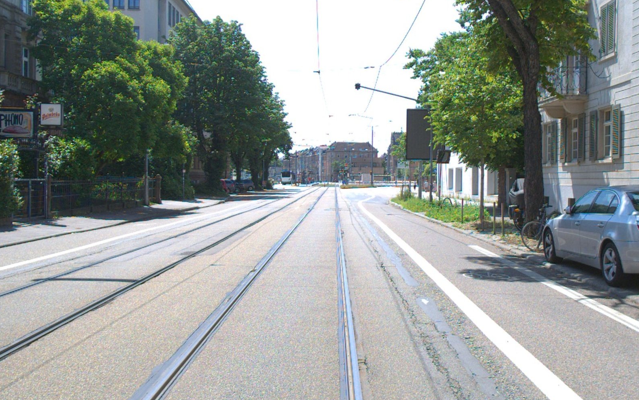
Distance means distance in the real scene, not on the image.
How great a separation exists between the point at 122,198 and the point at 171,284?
25.6 m

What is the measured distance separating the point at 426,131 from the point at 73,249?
2881 centimetres

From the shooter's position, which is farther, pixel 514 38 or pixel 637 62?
pixel 637 62

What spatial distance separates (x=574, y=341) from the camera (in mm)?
6593

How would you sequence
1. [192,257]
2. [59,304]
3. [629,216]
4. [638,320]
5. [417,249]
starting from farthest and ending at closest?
1. [417,249]
2. [192,257]
3. [629,216]
4. [59,304]
5. [638,320]

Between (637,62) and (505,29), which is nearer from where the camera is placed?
(505,29)

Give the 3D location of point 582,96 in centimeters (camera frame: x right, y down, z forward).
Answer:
(922, -344, 2243)

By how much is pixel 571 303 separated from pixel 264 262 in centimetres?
603

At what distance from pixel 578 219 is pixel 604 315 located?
3.69 meters

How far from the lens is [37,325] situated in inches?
278

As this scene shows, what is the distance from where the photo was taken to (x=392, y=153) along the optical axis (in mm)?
47986

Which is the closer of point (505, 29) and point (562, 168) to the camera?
point (505, 29)

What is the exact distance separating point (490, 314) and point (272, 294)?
9.76 feet

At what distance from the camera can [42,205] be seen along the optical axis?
25022 mm

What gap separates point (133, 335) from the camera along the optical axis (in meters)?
6.62

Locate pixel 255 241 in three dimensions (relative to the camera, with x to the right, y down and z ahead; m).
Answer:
(-1.65, 1.02, 16.89)

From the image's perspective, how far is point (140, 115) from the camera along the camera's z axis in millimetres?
30994

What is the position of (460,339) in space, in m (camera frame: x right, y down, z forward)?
(1.40, 1.32, 6.45)

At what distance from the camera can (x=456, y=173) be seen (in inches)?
2322

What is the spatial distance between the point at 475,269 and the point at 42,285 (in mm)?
7298

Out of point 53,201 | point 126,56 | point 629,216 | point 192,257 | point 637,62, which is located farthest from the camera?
point 126,56

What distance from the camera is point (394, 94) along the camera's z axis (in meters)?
34.8

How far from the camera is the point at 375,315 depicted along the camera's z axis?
7.60m
